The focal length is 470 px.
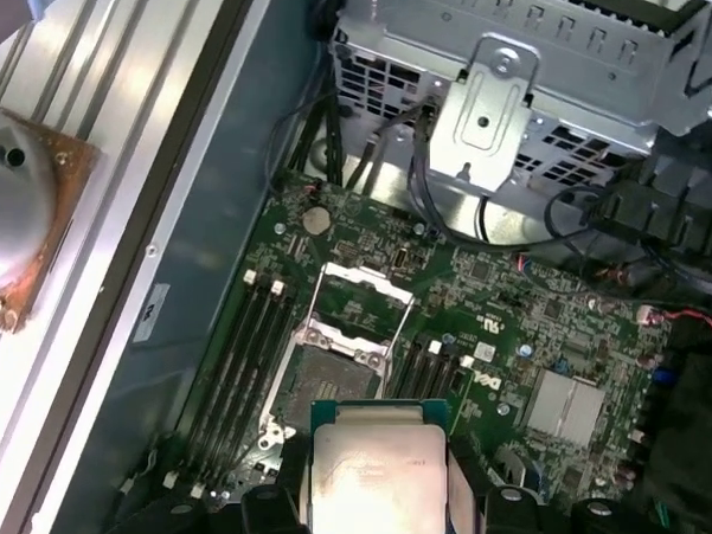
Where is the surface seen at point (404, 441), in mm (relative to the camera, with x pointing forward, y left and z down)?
(148, -15, 55)

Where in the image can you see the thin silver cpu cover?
(369, 283)

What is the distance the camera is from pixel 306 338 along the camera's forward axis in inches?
12.93

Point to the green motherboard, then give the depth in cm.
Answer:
(533, 326), 33.5 cm

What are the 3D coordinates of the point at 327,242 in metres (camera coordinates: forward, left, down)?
(0.341, 0.021, -0.018)

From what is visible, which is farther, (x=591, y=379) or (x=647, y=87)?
(x=591, y=379)

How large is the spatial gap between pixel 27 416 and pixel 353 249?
0.926 feet

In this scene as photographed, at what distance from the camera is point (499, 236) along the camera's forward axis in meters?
0.355

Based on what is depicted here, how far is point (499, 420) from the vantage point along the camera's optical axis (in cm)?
32.9

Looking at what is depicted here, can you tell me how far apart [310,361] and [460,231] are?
0.146 meters

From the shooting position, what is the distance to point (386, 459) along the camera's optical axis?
14.7 cm

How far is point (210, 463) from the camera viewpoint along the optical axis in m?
0.324

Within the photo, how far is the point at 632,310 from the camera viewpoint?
337mm

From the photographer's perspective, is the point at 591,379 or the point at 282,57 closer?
the point at 282,57

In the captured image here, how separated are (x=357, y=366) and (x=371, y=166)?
0.494ft

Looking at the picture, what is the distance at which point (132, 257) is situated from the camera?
18.9 cm

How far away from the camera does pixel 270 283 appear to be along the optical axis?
32.9 cm

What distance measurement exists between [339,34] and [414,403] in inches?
8.56

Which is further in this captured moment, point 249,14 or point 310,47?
point 310,47
